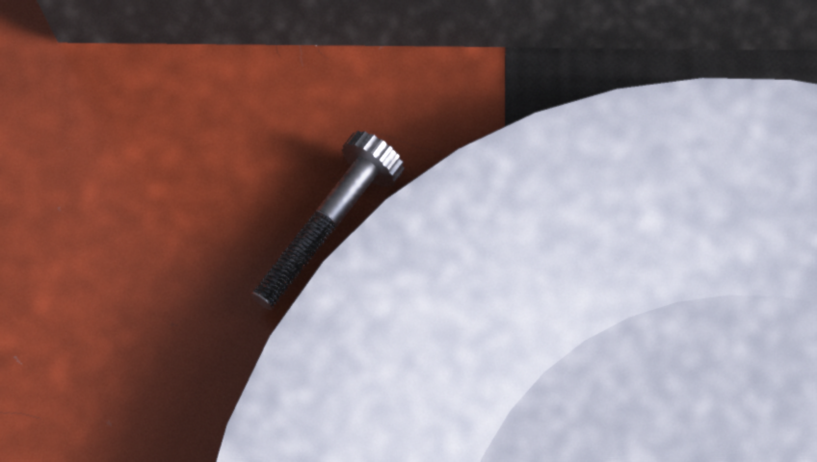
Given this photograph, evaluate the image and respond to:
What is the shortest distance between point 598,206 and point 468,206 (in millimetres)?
28

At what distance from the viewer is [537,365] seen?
23.1 cm

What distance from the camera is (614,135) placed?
24.3 centimetres

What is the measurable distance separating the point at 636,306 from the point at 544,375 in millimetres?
25

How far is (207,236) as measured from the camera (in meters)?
0.25

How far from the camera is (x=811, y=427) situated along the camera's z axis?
22.5 centimetres

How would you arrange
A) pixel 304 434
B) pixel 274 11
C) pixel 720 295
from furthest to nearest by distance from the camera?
pixel 274 11, pixel 720 295, pixel 304 434

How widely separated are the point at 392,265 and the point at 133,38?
93 millimetres

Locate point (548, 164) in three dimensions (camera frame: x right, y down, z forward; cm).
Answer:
(3.0, -1.5, 24.1)

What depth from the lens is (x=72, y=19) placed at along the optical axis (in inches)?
10.42

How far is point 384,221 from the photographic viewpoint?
0.765 feet

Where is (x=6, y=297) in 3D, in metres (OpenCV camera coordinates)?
(-0.088, 0.015, 0.244)

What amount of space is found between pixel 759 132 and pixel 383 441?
106mm

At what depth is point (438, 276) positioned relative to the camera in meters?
0.23

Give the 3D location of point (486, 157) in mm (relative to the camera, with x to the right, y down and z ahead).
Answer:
(17, -16, 240)

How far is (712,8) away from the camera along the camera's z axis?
0.26 metres

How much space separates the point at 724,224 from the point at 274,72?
0.365 ft

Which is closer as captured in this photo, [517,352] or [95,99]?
[517,352]

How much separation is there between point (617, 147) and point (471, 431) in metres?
0.07

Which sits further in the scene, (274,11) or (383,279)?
(274,11)

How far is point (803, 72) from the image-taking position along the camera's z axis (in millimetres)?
267

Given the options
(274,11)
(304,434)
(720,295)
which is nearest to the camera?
(304,434)

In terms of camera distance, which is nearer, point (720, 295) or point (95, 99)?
point (720, 295)
